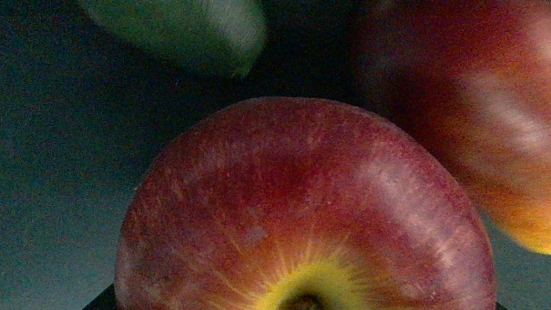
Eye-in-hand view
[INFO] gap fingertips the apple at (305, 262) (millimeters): 40
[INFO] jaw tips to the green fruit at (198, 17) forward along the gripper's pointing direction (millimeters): 51
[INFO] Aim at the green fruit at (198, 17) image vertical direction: up
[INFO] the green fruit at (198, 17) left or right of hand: left
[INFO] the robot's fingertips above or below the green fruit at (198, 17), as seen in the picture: below
